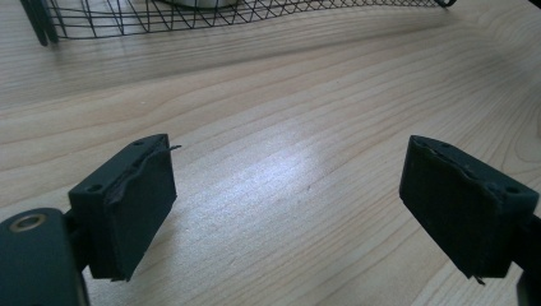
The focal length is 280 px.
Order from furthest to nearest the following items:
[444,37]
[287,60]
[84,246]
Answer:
[444,37], [287,60], [84,246]

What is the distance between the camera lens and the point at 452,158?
7.8 centimetres

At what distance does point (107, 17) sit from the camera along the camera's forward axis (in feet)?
0.528

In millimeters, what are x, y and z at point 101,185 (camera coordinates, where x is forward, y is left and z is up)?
(66, 41, -8)

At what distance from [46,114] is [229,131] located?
0.082 meters

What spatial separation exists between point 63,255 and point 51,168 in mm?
78

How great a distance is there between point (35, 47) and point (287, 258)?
16.2 cm

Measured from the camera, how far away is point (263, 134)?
0.147 meters

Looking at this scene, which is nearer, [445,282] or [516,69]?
[445,282]

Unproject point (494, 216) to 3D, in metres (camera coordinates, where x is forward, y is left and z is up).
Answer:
(0.064, -0.052, -0.015)

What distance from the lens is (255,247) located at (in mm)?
115

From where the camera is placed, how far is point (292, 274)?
0.372 feet

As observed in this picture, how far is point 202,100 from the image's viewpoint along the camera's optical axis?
0.488 feet

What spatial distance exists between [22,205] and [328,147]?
137 mm

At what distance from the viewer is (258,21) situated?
199 millimetres

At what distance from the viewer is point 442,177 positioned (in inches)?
3.15

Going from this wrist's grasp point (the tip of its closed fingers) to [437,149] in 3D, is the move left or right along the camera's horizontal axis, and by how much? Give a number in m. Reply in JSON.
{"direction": "right", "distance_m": 0.041}

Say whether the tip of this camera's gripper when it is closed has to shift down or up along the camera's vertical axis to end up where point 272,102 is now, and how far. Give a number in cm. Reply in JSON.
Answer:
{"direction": "up", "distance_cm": 3.1}

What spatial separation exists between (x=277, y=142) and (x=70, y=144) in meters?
0.094

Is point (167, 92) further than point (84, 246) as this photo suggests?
Yes

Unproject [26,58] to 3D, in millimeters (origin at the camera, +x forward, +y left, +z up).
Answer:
(135, 120, 47)

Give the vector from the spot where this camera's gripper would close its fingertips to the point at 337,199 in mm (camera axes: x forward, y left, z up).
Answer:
(26, -23, -21)

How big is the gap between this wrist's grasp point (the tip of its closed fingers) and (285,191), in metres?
0.027

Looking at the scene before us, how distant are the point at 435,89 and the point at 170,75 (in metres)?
0.191

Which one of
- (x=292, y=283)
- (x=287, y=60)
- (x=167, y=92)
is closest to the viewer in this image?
(x=292, y=283)

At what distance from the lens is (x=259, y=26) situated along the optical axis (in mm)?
196

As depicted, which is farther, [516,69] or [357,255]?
[516,69]
